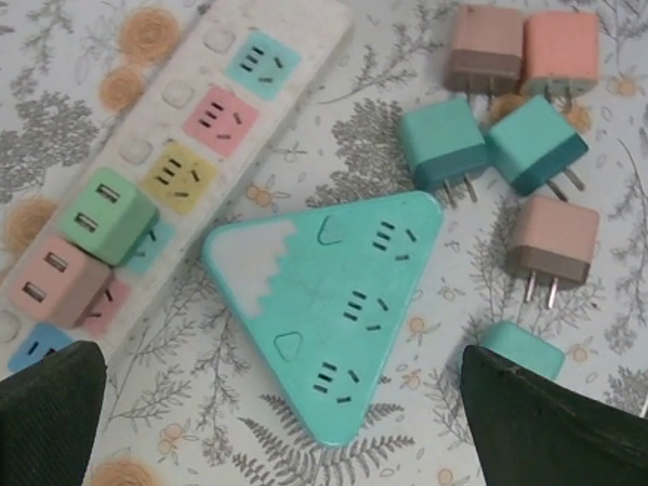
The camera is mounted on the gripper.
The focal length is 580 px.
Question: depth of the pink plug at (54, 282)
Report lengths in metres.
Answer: 0.271 metres from the camera.

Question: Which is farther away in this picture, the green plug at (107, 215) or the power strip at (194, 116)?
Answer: The power strip is the more distant one.

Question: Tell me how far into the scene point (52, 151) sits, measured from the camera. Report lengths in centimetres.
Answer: About 36.4 centimetres.

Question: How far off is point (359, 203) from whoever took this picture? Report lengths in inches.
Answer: It's 12.8 inches away.

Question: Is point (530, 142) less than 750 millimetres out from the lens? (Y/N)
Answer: Y.

